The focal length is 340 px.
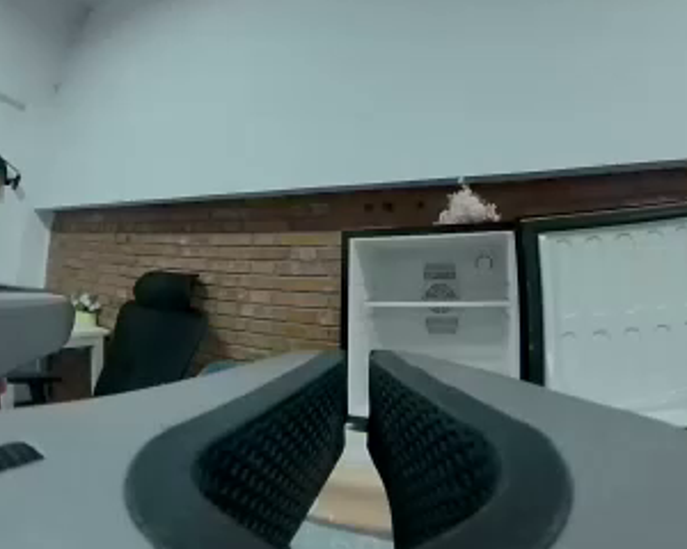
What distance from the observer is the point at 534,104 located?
89.5 centimetres

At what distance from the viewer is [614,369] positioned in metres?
0.590

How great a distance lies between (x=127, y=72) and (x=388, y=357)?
2.302 metres

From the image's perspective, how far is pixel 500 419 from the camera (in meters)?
0.073

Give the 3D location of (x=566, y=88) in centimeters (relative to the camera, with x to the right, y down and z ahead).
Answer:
(70.9, -55.1, 85.3)

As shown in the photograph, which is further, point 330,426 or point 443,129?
point 443,129

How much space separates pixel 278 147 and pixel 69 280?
1.866 meters

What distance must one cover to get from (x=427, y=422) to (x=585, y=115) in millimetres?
1159

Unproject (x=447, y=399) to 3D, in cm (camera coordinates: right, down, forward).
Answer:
(2.5, 3.1, 8.4)

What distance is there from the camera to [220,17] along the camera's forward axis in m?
1.344

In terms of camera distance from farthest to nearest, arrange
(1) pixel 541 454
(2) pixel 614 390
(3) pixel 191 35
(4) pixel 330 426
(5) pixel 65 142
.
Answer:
(5) pixel 65 142
(3) pixel 191 35
(2) pixel 614 390
(4) pixel 330 426
(1) pixel 541 454

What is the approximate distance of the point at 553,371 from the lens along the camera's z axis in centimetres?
64.4

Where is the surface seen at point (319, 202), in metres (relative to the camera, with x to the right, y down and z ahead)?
(-0.100, -0.290, 1.382)

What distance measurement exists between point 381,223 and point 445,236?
1.725ft

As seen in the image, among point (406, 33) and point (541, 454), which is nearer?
point (541, 454)

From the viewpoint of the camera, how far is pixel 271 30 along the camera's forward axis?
1232 mm

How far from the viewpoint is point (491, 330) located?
3.074 ft

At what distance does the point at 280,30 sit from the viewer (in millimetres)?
1213

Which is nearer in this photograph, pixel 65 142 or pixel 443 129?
pixel 443 129

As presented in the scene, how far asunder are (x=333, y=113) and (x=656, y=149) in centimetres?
108.8

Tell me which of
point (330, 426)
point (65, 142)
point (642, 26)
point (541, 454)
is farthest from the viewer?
point (65, 142)

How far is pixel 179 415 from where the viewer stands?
0.073 metres

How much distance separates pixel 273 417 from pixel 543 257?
0.704 metres
